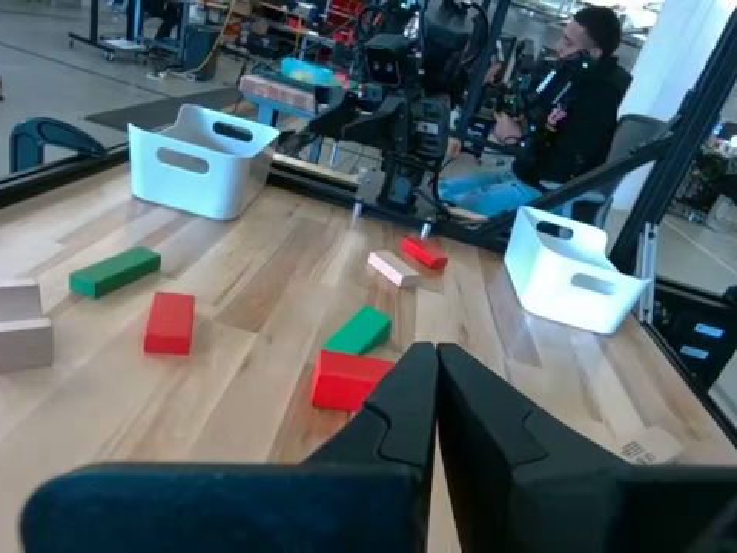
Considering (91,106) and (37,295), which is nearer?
(37,295)

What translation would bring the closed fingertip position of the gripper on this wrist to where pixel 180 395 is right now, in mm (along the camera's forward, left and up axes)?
(226, 141, -59)

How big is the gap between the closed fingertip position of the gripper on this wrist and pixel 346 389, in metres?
0.254

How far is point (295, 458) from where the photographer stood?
312 millimetres

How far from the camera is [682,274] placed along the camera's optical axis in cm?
276.2

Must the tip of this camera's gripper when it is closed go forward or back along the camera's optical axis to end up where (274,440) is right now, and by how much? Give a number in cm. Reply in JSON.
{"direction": "forward", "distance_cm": 21.2}

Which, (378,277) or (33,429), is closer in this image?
(33,429)

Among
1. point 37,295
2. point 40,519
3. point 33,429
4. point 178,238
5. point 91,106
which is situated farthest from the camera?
point 91,106

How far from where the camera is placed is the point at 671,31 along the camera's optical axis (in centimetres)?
317.3

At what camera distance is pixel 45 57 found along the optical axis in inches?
184.70

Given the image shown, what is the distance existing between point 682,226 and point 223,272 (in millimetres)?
4258

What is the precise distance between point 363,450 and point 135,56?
6148 mm

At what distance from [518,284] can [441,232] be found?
6.76 inches

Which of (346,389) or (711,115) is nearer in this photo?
(346,389)

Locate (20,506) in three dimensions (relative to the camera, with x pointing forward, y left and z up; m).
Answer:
(0.246, 0.167, -0.111)

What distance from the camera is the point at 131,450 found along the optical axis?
289mm

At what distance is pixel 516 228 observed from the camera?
697 mm

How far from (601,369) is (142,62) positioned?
5.879m

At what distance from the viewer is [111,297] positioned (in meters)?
0.412

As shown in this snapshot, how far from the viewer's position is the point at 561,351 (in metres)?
0.526

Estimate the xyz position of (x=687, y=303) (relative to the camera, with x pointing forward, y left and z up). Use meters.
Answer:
(0.759, -0.508, -0.043)

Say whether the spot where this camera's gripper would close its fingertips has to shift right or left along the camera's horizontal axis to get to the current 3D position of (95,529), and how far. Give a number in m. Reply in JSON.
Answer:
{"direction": "left", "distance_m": 0.037}

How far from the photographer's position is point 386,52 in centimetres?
55.0

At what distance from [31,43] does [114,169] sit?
5.636m

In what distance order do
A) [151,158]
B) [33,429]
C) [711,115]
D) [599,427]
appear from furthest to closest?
[711,115], [151,158], [599,427], [33,429]

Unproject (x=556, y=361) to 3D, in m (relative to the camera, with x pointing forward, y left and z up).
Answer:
(0.502, -0.195, -0.088)

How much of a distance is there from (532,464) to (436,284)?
1.789ft
